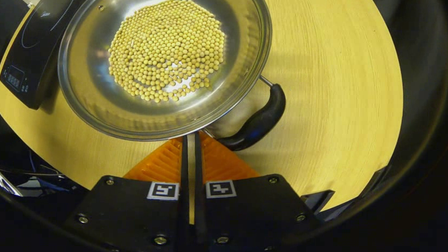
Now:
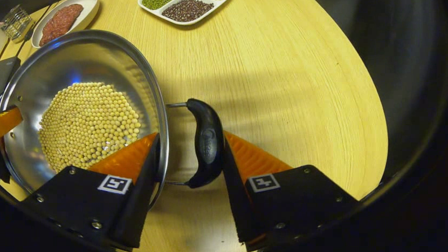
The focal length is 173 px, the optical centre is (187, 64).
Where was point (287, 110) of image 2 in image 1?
[337, 43]
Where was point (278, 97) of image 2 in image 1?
[332, 33]
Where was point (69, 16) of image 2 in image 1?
out of view
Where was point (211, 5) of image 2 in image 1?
out of view
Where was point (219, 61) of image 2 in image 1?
[294, 1]
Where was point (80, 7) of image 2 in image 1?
out of view
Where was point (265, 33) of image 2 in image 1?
out of view
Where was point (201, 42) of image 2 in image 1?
out of view
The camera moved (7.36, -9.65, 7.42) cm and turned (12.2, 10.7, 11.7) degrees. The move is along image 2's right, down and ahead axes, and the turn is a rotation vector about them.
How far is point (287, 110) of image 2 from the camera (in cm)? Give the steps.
In image 1: (337, 43)
Lens distortion: too large to triangulate
Depth by eye ≈ 17.2 cm
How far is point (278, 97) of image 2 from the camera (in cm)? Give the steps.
In image 1: (332, 33)
Lens distortion: too large to triangulate
Depth by eye ≈ 18.4 cm
